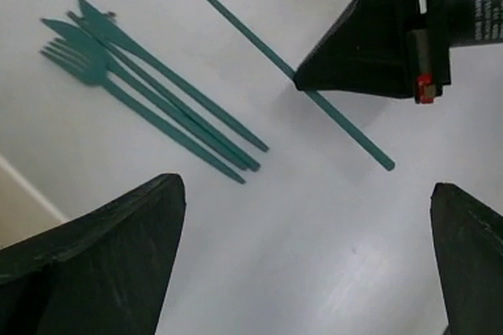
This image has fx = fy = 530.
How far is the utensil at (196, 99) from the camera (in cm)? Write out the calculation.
Physical size: about 17.8 cm
Edge pixels: (80, 10), (262, 150)
Size in pixels = sqrt((262 - 80)^2 + (150 - 10)^2) = 230 px
Depth = focal length * physical size / size in pixels = 530 * 17.8 / 230 = 41.0 cm
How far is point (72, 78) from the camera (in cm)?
38.5
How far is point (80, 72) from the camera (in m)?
0.384
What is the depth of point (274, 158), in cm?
43.4
